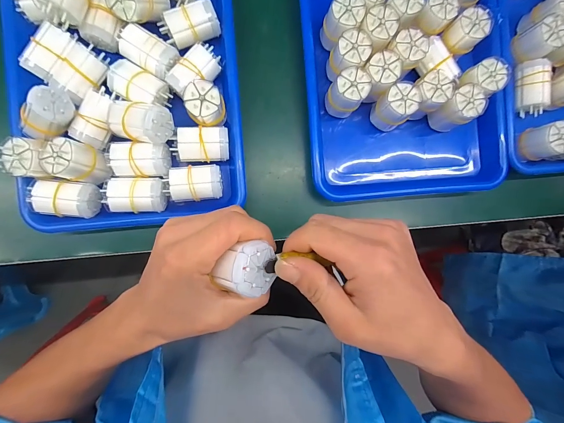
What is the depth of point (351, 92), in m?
0.33
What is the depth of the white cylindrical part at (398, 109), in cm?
34.6
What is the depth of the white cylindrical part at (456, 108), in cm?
35.1
